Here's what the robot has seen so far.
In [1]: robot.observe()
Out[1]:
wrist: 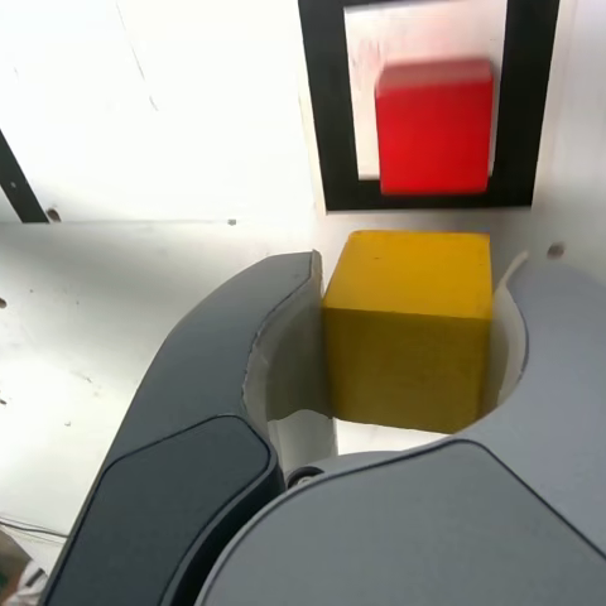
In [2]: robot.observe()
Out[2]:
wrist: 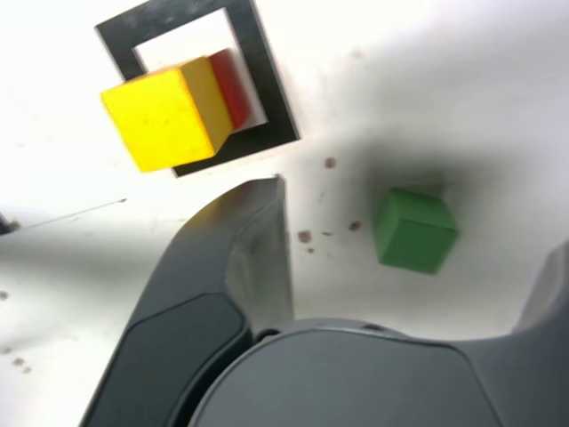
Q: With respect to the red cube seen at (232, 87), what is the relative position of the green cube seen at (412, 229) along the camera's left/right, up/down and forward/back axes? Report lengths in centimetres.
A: right by 11.1; down by 8.4; forward by 1.7
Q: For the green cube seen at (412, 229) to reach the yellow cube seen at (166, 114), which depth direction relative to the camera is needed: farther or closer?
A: closer
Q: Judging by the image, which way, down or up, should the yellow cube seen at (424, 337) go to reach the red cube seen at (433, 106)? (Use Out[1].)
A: up
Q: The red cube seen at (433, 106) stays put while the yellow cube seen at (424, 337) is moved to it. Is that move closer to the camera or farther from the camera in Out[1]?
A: farther
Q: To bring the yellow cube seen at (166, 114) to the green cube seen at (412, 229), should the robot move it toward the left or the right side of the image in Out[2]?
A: right
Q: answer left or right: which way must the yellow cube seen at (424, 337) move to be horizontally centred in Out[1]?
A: left
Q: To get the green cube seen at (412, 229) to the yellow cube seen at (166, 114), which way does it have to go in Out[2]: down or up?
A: up
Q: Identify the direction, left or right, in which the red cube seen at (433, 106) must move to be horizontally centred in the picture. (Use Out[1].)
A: left
